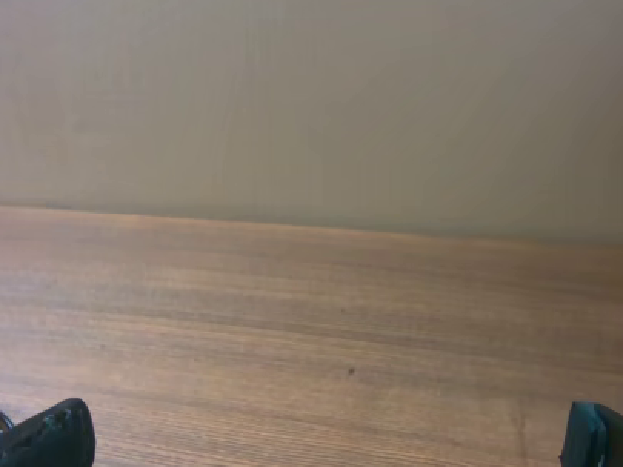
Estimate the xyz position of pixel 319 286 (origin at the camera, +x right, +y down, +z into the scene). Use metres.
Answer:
(0.009, 0.054, 0.509)

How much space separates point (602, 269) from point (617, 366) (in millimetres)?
171

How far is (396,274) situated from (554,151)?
23.9 centimetres

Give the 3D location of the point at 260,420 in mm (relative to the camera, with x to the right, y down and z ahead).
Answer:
(-35, 130, 346)

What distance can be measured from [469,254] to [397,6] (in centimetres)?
28.5

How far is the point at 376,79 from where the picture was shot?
0.573 metres

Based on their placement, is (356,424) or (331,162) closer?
(356,424)

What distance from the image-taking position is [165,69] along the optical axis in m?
0.620

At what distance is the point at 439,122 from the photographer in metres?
0.578

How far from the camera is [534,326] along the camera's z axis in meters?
0.436

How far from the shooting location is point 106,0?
599mm

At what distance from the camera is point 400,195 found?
62.4cm

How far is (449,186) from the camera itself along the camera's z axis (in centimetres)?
60.6

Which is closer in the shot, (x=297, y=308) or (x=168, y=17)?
(x=297, y=308)

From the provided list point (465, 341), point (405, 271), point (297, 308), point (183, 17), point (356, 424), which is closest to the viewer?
point (356, 424)

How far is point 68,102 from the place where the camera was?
2.179 feet

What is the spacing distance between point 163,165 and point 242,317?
30.0 centimetres

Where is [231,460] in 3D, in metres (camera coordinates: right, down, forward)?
(-0.050, 0.144, 0.315)

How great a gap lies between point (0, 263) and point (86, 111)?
22.0cm

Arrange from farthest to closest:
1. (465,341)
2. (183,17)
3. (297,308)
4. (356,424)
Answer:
(183,17) → (297,308) → (465,341) → (356,424)

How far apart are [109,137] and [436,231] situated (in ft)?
1.456

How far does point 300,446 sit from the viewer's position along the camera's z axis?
323mm

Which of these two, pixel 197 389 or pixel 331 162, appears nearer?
pixel 197 389
